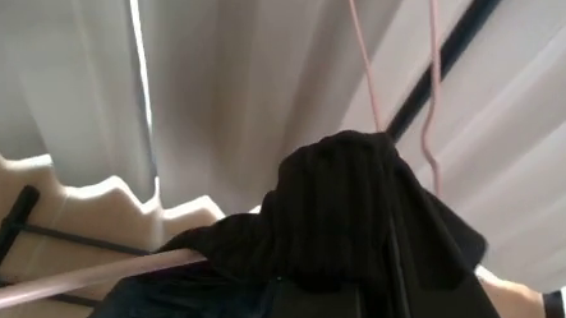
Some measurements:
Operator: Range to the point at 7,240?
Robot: 122.8cm
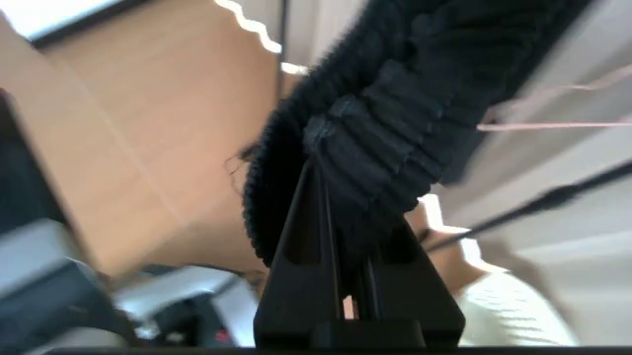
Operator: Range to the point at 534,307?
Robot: 101.2cm
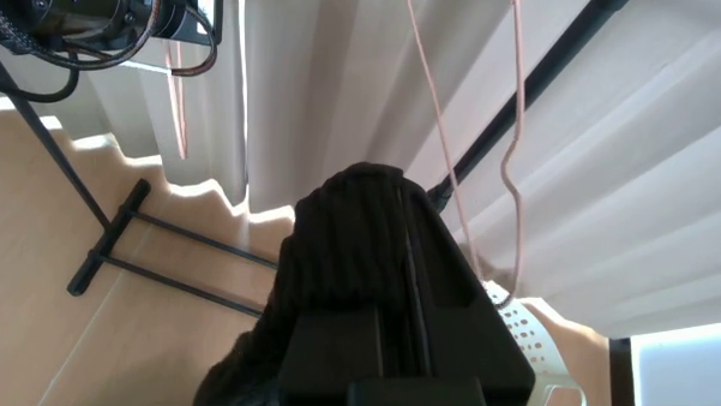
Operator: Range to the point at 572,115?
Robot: 69.2cm
